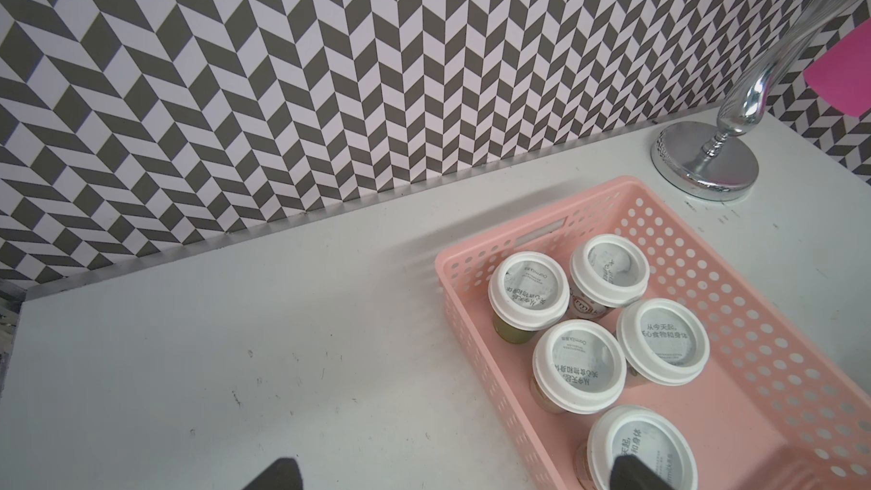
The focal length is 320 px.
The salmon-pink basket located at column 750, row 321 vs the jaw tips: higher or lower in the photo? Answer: In the photo, the salmon-pink basket located at column 750, row 321 appears higher than the jaw tips.
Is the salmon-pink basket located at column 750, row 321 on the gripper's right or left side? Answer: My answer: right.
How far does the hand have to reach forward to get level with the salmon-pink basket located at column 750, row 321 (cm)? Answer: 19.1 cm ahead.
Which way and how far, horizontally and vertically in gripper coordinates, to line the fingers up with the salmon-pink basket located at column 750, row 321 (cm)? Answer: The gripper should go 29.3 cm right and 8.1 cm down.
